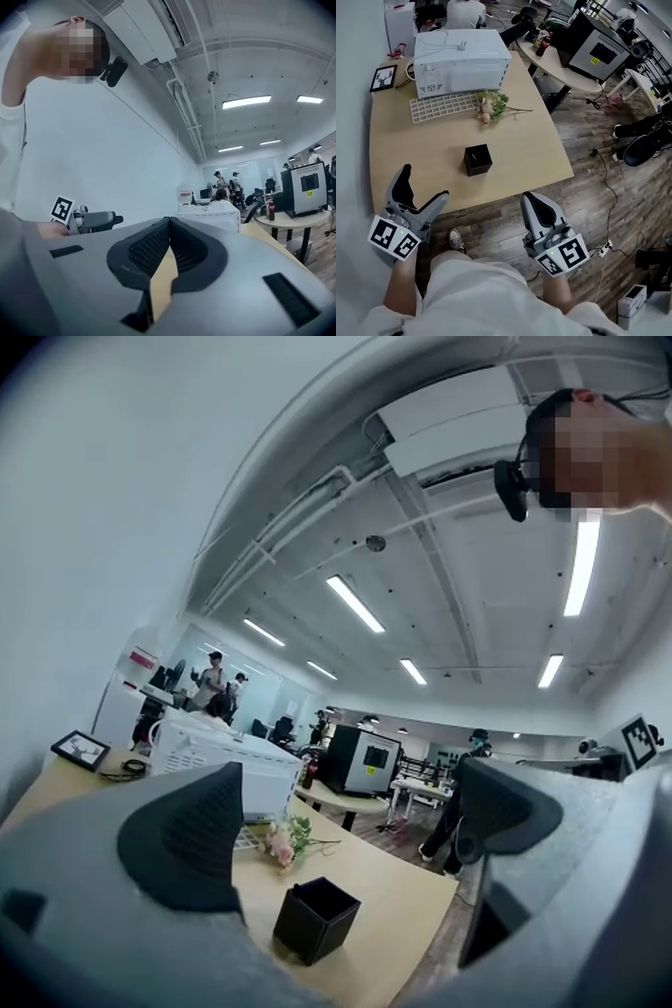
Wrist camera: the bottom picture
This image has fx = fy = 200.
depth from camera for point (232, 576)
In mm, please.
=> 2783 millimeters
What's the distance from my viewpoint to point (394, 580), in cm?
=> 299.0 centimeters
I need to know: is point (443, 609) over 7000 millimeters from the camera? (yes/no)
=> no
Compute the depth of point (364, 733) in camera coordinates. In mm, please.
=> 1354 millimeters
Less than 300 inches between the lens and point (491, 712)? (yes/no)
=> yes
